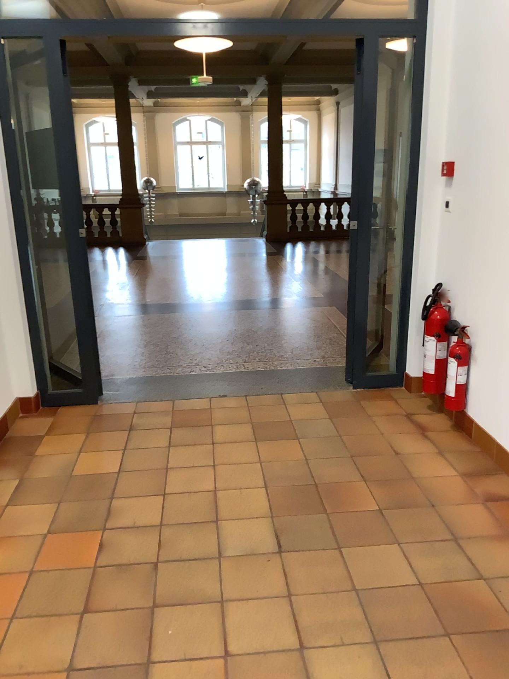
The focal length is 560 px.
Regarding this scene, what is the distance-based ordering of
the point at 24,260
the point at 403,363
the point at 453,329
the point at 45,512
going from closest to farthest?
the point at 45,512 < the point at 453,329 < the point at 24,260 < the point at 403,363

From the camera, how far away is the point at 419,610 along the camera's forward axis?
79.7 inches

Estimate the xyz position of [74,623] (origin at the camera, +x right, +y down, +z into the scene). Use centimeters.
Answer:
(-63, 103, 199)

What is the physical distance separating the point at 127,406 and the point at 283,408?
3.48 ft

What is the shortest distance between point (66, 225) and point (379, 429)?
2.52m

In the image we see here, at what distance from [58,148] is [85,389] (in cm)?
164

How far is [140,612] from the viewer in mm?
2027

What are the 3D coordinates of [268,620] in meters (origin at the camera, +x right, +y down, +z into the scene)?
(0.05, 1.02, 1.99)

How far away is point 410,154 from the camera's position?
12.1 ft

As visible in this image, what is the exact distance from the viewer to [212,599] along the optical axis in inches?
82.1

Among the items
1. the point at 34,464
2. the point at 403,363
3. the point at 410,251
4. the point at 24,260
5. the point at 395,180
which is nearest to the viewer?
the point at 34,464

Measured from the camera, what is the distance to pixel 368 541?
240cm

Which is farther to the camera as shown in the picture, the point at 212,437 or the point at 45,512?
the point at 212,437

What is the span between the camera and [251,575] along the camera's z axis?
2.21 meters

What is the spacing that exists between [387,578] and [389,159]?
3.28 metres

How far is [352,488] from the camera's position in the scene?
2801 mm

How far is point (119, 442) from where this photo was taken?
3.30 meters

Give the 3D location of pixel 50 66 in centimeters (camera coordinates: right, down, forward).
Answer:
(-125, -163, 347)

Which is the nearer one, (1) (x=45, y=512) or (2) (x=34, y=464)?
(1) (x=45, y=512)

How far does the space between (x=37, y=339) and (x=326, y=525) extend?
2.23 meters

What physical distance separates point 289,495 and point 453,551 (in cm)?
79

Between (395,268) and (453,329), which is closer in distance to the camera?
(453,329)

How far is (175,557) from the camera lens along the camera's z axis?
232 cm
